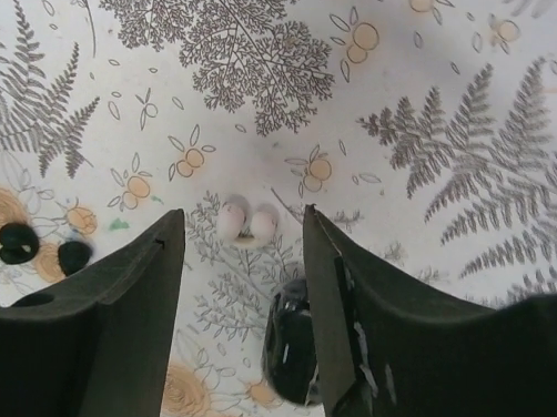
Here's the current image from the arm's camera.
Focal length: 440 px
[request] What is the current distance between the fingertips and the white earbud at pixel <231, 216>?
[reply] About 6.4 centimeters
